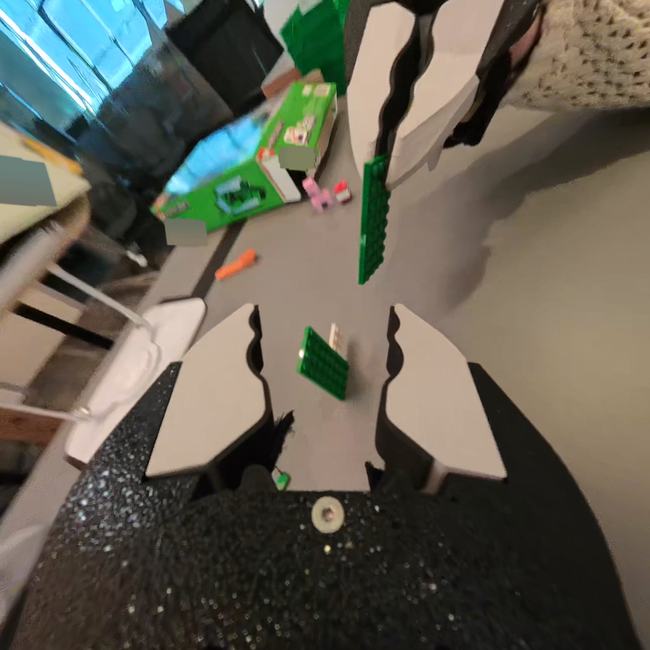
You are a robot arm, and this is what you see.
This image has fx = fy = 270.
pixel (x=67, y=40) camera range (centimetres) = 376.3
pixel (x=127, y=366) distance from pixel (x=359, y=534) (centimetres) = 43.7
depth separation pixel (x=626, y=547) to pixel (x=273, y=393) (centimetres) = 13.2
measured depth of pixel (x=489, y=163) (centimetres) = 26.2
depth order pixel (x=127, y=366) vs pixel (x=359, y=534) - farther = pixel (x=127, y=366)
